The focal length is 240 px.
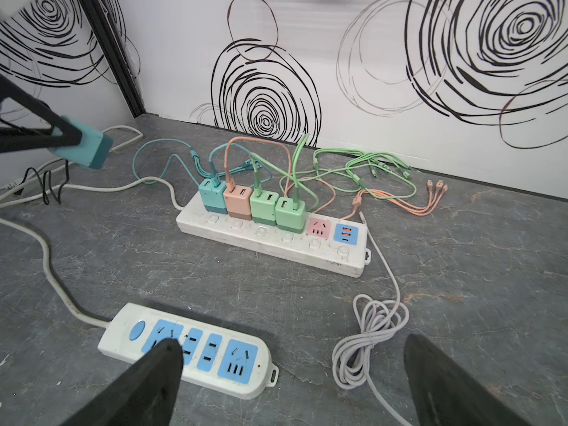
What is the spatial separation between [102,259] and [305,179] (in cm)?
36.8

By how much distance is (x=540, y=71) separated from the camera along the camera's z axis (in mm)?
372

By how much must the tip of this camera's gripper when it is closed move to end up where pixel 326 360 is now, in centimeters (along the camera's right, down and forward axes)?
(4.6, 11.0, 18.1)

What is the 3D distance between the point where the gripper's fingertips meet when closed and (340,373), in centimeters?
20.6

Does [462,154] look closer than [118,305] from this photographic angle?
No

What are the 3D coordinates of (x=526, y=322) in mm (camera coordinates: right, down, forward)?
(310, 130, 291)

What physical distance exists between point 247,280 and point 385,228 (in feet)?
0.794

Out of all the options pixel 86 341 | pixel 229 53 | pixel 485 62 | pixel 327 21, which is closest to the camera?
pixel 86 341

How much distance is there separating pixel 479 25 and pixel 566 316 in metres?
0.417

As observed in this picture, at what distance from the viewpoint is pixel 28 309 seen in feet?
1.090

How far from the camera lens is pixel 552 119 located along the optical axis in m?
0.399

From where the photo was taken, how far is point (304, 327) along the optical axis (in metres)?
0.301

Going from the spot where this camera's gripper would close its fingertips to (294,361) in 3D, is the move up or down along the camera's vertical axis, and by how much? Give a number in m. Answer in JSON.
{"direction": "down", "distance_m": 0.110}

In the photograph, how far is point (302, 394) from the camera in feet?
0.838

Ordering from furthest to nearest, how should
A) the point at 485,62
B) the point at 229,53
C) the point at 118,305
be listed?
the point at 229,53, the point at 485,62, the point at 118,305

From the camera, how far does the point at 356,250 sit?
1.110 ft

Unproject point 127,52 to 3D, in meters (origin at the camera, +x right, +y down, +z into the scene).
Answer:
(-0.441, -0.427, 0.692)

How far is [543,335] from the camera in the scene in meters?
0.281

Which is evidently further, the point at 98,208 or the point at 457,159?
the point at 457,159

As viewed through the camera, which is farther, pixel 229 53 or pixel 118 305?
pixel 229 53

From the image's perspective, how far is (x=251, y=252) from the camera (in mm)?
379

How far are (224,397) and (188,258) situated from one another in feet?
0.619

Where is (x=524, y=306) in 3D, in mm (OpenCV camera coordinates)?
(321, 116, 305)

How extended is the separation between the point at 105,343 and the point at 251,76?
1.834 feet

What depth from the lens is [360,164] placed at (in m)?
0.529

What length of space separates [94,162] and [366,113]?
49.4 cm

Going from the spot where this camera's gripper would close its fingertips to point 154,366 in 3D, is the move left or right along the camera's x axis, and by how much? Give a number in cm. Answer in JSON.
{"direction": "left", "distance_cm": 4.7}
